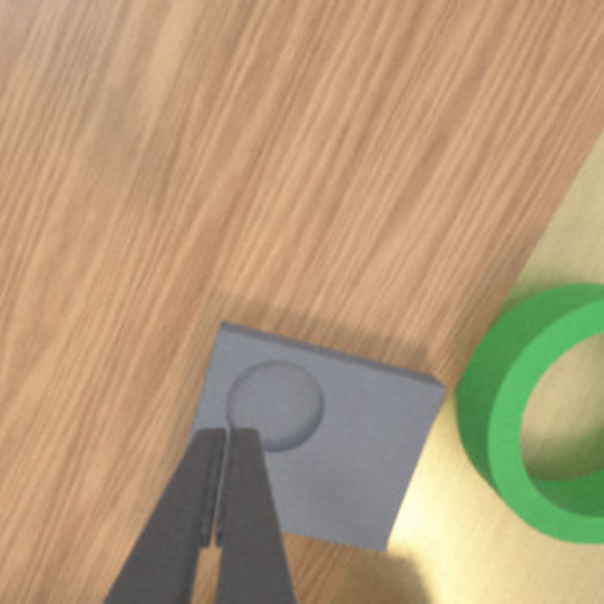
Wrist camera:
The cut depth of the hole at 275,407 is 4 millimeters.
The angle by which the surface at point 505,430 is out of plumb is 90°.
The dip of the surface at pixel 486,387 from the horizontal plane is 90°.
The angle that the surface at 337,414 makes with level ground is 0°.
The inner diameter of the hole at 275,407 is 37 millimeters.
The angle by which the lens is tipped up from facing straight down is 14°.
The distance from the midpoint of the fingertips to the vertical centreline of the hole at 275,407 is 21 millimeters.
